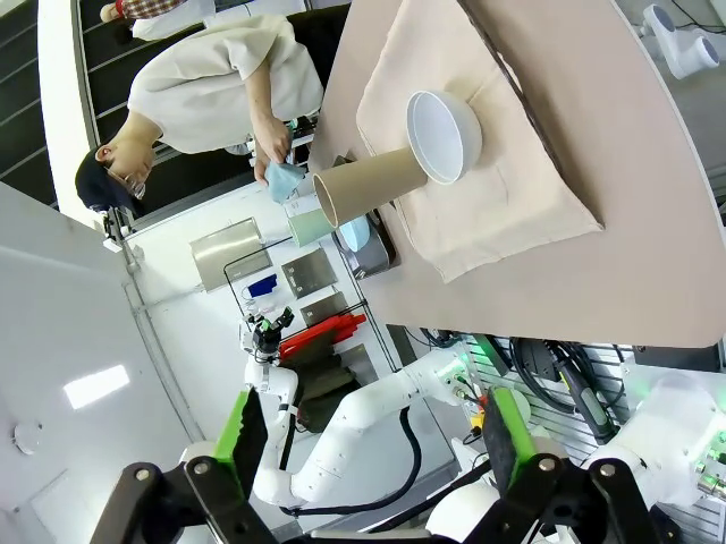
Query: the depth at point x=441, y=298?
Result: 78.4 cm
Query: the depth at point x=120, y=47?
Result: 370.7 cm
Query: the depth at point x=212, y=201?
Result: 457.7 cm
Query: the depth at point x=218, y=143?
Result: 111.6 cm
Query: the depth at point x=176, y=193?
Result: 444.7 cm
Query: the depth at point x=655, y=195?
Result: 27.2 cm
